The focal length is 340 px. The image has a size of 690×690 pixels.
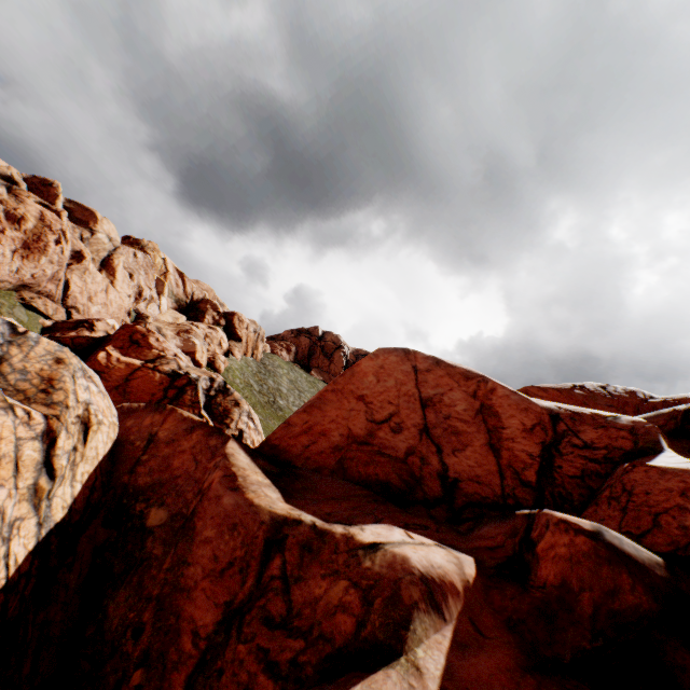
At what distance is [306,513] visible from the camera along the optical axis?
1132 centimetres

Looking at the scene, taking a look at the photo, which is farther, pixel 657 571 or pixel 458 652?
pixel 657 571

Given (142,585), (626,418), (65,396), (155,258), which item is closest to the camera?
(142,585)

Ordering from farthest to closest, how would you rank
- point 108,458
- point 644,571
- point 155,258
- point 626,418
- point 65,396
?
point 155,258 → point 626,418 → point 108,458 → point 65,396 → point 644,571

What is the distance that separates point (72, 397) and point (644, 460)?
22367 millimetres

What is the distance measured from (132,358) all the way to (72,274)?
30.9 ft

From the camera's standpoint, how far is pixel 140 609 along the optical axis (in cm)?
1012

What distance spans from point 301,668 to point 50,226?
2702cm

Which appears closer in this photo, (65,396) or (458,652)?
(458,652)

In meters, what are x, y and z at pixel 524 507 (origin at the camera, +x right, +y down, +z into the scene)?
(8.60, 7.77, 16.53)

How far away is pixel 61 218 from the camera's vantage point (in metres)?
24.0

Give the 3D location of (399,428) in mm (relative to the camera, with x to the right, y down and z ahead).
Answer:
(3267, 5014, 20703)

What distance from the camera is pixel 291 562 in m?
9.66

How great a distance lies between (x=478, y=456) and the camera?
61.0ft

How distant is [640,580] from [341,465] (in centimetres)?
1329

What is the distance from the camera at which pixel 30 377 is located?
433 inches

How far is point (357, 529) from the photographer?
1054 centimetres

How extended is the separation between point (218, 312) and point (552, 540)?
47.7 metres

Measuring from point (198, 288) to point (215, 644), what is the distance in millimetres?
49455

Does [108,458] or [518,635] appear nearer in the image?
[518,635]

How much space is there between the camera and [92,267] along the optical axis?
2520 centimetres

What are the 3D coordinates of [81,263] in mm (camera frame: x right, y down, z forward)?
(-18540, -5725, 24266)

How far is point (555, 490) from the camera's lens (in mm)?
16156
